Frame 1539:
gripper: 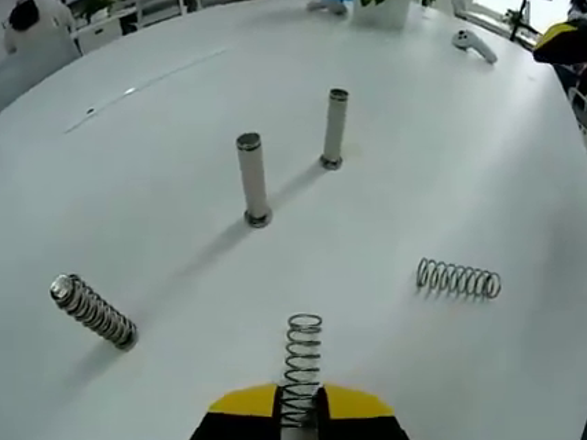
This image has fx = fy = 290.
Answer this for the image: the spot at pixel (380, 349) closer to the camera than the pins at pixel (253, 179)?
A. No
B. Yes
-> B
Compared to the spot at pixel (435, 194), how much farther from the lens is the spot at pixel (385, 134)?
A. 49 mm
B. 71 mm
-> A
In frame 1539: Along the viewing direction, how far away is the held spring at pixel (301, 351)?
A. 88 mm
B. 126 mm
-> B
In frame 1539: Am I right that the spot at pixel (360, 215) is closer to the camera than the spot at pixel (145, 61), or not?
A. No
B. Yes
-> B
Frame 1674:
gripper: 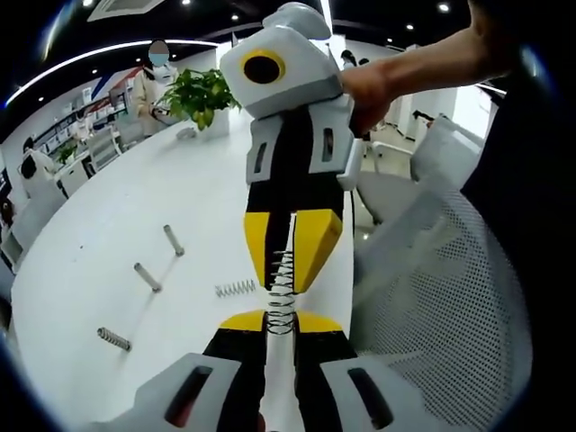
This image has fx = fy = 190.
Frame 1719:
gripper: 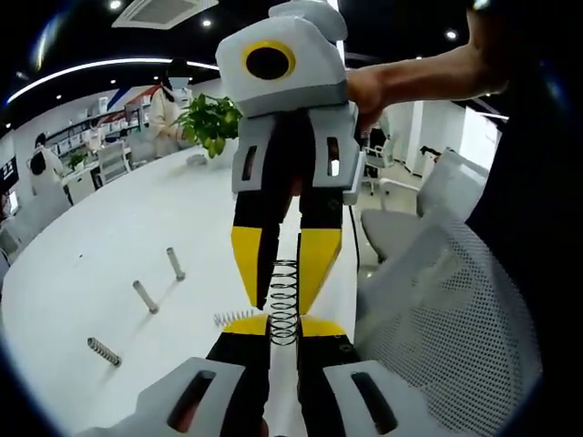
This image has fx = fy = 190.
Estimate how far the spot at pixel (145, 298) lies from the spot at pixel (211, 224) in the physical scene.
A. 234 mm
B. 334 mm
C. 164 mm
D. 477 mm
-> A
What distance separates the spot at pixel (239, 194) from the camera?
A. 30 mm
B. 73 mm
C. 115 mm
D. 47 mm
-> C
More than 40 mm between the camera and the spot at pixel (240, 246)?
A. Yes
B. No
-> A
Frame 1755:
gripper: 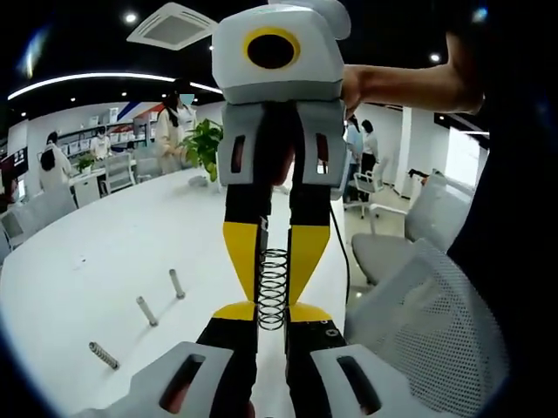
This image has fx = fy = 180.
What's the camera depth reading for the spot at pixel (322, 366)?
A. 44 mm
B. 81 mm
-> A
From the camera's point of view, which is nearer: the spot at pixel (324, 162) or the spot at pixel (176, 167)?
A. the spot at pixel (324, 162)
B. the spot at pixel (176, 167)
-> A
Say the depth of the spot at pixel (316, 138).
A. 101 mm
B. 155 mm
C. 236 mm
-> A
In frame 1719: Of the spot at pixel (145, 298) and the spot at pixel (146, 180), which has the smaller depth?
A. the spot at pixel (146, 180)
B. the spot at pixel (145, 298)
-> B
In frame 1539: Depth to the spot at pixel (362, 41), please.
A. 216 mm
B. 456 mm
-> B
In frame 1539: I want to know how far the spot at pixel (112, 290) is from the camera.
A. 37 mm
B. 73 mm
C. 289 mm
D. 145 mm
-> D
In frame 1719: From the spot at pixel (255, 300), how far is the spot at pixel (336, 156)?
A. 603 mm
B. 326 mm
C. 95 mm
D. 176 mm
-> C
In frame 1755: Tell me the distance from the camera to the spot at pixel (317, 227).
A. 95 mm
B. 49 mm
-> A
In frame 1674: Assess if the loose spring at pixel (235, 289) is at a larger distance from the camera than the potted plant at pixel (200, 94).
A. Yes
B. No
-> B
